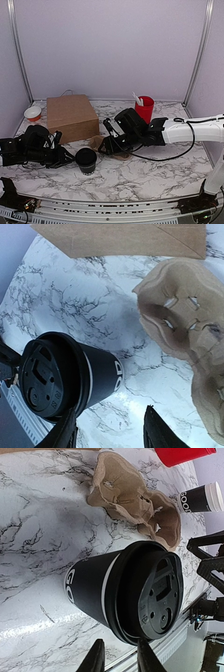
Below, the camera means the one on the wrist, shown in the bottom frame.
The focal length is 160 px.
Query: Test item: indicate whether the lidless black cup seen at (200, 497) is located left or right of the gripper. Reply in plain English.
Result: The answer is right.
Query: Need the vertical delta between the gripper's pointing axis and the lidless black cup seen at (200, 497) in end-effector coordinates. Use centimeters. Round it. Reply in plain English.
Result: That's 10 centimetres up, gripper frame.
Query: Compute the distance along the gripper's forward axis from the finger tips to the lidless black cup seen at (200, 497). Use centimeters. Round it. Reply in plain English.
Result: 34 centimetres along the approach axis.
